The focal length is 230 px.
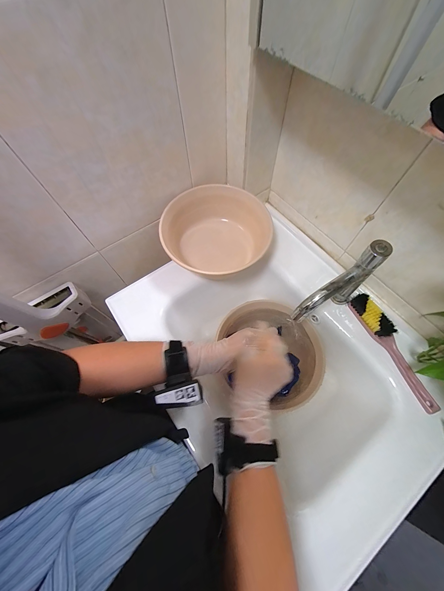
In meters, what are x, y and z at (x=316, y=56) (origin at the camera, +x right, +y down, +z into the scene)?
(0.194, -0.488, 0.463)

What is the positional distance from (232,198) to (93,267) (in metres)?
0.360

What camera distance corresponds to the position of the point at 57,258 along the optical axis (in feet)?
1.476

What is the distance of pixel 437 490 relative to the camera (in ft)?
2.754

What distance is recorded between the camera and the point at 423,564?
1104 millimetres

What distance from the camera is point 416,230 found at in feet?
1.146

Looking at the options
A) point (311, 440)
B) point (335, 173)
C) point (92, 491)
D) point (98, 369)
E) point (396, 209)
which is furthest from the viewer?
point (311, 440)

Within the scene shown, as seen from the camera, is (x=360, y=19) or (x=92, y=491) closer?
(x=92, y=491)

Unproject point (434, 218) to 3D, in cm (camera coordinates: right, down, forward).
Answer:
(30.4, -11.0, 32.4)

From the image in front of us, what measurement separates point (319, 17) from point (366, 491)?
81.2cm

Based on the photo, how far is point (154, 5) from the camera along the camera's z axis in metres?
0.267

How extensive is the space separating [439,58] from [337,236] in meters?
1.171

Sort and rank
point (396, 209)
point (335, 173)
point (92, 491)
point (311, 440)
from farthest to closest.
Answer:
point (311, 440) > point (335, 173) > point (396, 209) > point (92, 491)

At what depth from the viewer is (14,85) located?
0.882 feet

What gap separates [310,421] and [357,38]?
0.841 metres

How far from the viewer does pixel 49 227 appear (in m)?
0.397

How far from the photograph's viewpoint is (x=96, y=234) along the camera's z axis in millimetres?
468

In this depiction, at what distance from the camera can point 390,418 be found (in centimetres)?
39.7

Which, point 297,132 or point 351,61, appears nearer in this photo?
point 297,132

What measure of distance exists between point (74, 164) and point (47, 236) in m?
0.141

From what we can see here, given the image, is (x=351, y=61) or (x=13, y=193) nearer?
(x=13, y=193)

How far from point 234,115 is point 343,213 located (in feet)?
0.900

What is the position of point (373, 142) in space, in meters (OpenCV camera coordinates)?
(0.222, -0.225, 0.331)
